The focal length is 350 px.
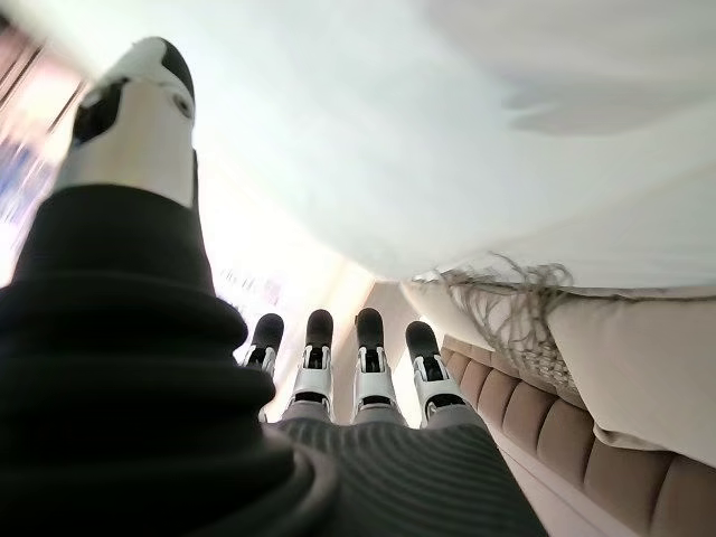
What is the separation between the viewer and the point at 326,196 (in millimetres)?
651

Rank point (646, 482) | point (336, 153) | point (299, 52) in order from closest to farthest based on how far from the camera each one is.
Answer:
point (299, 52), point (336, 153), point (646, 482)

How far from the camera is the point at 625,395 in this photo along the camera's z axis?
0.627 m

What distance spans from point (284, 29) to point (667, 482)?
99.4 centimetres

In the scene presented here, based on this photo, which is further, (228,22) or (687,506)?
(687,506)

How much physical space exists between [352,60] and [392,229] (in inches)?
15.43

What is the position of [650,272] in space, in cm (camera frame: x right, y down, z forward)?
(44.3, 3.6, 50.4)

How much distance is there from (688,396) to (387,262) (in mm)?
544

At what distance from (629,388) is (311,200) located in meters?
0.652

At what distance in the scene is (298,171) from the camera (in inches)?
24.08

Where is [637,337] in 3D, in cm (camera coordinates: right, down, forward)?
(47.0, 14.1, 55.8)

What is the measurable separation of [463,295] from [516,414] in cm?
43.2

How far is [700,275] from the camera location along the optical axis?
1.463ft

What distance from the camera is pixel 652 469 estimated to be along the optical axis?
0.704m

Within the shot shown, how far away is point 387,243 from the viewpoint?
75.3cm

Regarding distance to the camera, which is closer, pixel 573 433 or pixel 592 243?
pixel 592 243

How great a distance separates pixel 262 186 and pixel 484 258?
542mm

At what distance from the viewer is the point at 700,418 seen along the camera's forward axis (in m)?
0.506

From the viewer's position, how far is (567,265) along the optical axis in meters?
0.620

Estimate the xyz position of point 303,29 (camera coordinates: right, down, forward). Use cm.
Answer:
(-2.7, -19.2, 31.5)

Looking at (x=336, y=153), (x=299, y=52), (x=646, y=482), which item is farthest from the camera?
(x=646, y=482)

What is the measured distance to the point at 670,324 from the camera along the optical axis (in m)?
0.508

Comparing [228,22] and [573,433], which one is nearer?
[228,22]
